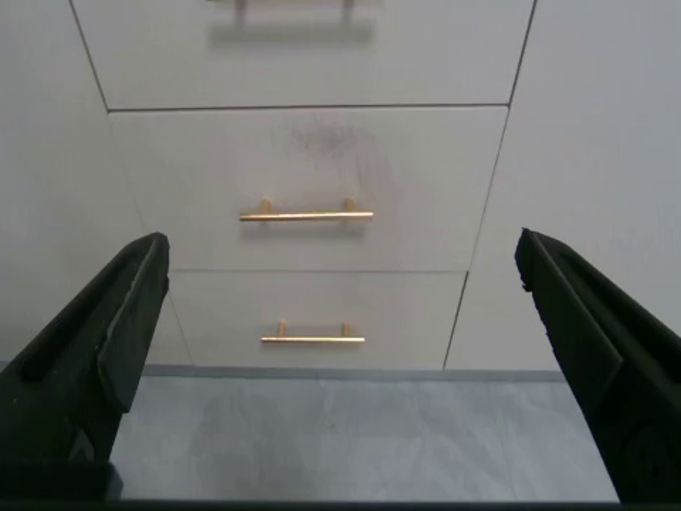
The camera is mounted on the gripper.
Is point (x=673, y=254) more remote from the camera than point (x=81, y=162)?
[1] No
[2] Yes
[2] Yes
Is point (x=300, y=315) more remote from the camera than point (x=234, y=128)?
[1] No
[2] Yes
[2] Yes
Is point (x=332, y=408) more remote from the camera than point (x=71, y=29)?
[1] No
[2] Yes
[2] Yes
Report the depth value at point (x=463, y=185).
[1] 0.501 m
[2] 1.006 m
[1] 0.501 m
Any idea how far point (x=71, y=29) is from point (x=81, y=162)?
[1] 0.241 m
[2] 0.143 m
[2] 0.143 m
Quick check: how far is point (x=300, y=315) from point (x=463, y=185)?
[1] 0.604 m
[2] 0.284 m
[2] 0.284 m
